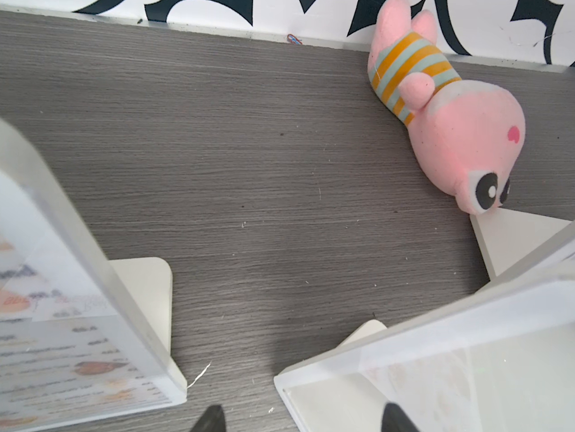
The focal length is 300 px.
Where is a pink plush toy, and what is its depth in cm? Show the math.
Pixel: (462, 119)
Endpoints: (373, 37), (509, 176)
Size in the image = √((509 - 373)² + (176 - 37)²) = 194 px
True size ≈ 18.3 cm
Depth = focal length × true size / size in the image = 300 × 18.3 / 194 = 28.3 cm
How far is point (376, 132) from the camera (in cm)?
33.8
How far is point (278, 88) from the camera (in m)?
0.33
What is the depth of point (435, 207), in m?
0.32
